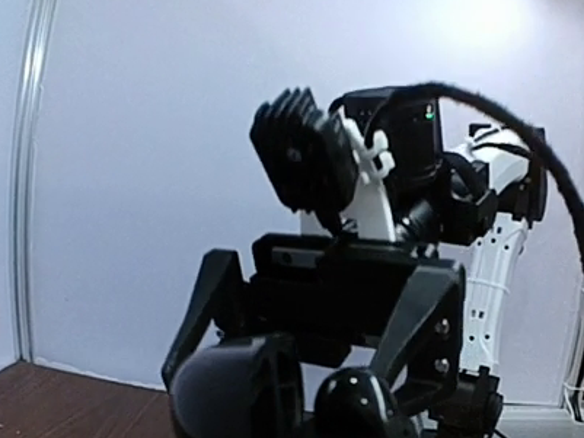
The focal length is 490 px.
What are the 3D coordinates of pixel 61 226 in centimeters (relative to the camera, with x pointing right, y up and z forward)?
(-42.4, -0.9, 83.7)

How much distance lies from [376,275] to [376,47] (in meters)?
0.607

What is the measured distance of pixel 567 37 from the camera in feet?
2.274

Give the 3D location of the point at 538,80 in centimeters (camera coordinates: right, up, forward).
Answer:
(39.4, 23.2, 70.7)

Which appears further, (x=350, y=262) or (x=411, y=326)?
(x=350, y=262)

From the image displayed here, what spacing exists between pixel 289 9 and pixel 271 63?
0.319 feet

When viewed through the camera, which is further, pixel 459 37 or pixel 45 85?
pixel 45 85

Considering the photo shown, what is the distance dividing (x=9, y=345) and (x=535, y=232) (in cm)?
96.8

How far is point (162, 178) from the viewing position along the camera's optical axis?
80.4cm

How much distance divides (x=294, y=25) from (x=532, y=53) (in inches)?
15.44

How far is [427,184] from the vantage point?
11.53 inches

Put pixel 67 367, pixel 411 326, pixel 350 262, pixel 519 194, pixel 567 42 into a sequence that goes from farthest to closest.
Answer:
pixel 67 367, pixel 567 42, pixel 519 194, pixel 350 262, pixel 411 326

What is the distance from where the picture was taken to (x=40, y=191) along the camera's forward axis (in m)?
0.841

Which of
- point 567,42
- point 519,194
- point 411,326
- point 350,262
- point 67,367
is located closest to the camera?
point 411,326

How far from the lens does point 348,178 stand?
0.209 meters

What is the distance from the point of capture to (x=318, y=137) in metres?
0.194

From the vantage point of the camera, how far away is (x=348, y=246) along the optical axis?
0.237 m

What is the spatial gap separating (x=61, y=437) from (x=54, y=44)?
681 millimetres

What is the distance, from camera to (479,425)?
1.652 ft

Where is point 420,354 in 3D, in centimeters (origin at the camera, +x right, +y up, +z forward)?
(5.5, -5.9, 20.1)

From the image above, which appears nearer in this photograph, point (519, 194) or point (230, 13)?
point (519, 194)

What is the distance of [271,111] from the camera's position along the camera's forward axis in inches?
7.98

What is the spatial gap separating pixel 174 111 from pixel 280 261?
0.604 meters
